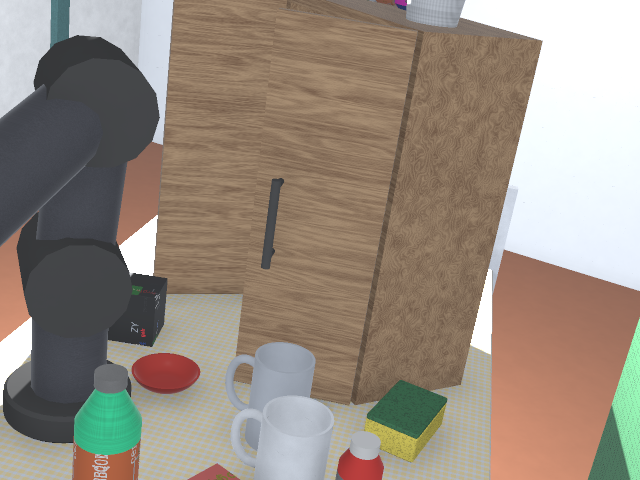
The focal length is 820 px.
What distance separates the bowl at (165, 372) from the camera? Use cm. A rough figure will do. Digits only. 107
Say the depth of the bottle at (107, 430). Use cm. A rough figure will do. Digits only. 74
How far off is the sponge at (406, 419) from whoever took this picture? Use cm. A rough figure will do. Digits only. 98
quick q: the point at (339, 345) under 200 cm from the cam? Yes.
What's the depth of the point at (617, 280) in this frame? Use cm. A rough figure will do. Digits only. 348
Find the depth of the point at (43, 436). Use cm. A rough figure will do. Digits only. 90
